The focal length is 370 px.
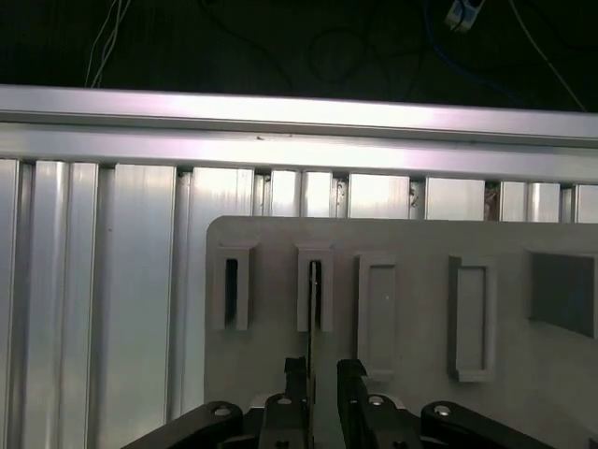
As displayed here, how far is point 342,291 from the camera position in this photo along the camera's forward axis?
0.592 feet

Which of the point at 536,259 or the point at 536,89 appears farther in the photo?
the point at 536,89

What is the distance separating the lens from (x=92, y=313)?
0.19 metres

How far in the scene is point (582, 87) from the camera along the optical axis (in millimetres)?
1038

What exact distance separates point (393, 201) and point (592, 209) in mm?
106

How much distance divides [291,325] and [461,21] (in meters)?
1.13

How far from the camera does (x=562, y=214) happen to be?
0.19 metres

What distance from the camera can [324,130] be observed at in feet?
0.63

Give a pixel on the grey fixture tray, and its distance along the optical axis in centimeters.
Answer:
(420,243), 18.2 centimeters

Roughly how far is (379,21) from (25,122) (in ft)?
3.45

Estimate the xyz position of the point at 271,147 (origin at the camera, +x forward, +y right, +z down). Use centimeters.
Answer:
(19.0, -1.3, -4.2)

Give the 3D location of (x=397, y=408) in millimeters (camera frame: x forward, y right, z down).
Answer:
(108, 29, 52)

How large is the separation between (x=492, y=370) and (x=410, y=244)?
0.227 ft

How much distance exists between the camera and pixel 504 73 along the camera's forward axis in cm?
103.1

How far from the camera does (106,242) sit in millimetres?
188

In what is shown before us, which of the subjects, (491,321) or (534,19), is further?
(534,19)

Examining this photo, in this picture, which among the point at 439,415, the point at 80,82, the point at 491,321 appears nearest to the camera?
the point at 439,415

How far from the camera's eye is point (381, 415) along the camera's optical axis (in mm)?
102
